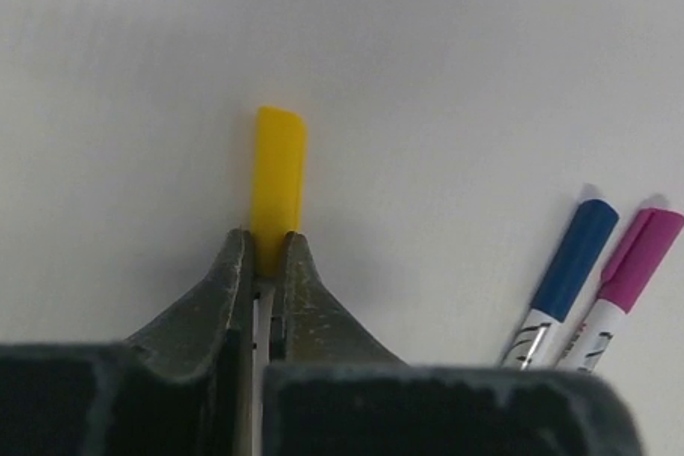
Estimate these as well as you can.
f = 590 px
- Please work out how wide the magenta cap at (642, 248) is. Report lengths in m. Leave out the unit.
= 0.015
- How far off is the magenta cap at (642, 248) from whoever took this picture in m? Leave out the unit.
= 0.207
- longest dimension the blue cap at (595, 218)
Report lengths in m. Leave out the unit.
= 0.041
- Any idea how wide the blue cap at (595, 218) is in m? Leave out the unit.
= 0.012
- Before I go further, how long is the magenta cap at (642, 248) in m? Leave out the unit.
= 0.039
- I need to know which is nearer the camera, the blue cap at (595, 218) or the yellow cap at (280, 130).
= yellow cap
